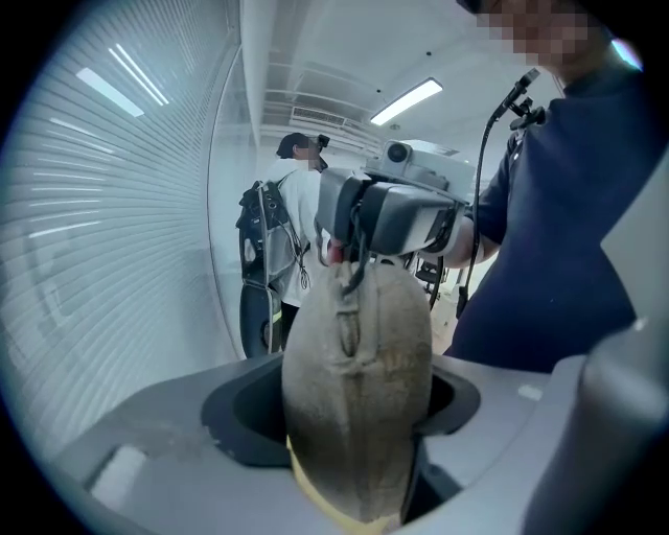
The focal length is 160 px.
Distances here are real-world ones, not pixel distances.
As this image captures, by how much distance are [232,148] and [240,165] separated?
0.390 meters

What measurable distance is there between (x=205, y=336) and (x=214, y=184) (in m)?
0.869

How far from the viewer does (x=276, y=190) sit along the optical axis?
617 mm

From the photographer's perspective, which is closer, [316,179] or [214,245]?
[316,179]

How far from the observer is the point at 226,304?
0.931 meters

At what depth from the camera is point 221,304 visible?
870 mm

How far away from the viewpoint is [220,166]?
2.497ft

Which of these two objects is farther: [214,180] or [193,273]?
[214,180]

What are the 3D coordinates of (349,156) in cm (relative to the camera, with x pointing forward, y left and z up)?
(310.5, -25.2, 262.7)

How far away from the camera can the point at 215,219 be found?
80.8 centimetres

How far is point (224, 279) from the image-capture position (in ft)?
3.068

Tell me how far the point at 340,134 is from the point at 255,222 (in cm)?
289.3

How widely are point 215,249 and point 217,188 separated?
0.394m

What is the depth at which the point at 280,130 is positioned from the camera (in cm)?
204.3

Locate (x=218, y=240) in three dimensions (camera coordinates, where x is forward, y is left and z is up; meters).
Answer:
(0.870, 0.777, 0.199)

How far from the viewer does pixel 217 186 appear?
2.578ft

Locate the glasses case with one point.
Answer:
[360,351]
